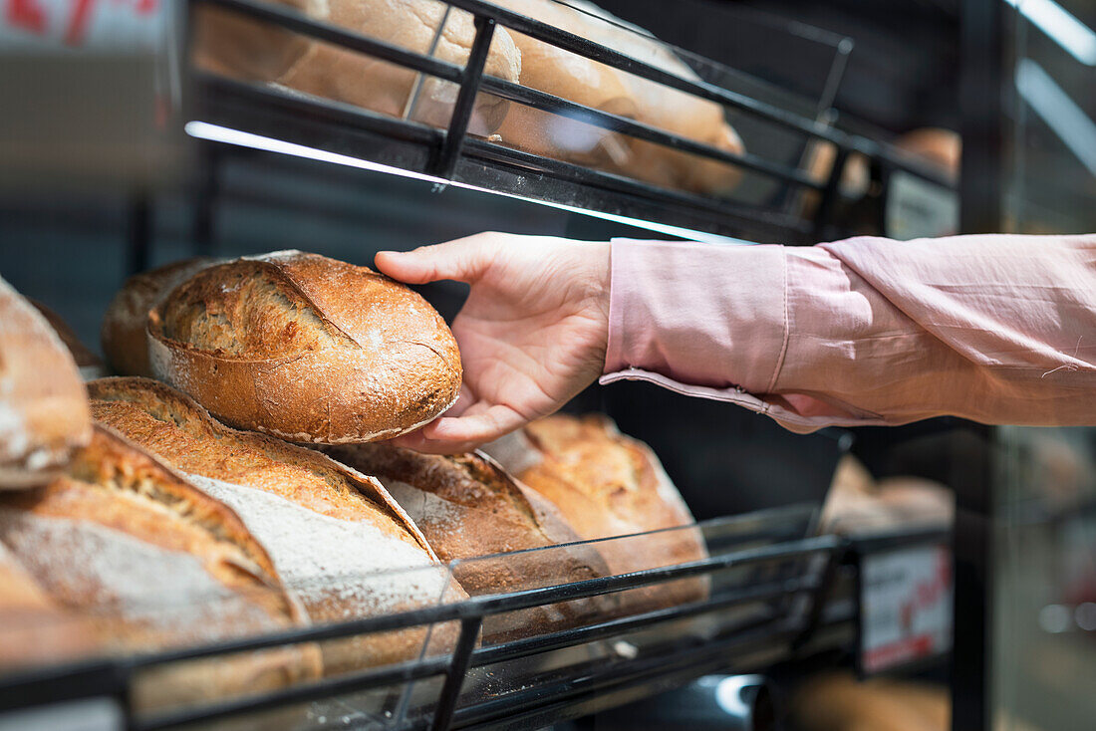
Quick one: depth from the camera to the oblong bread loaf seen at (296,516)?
~498 millimeters
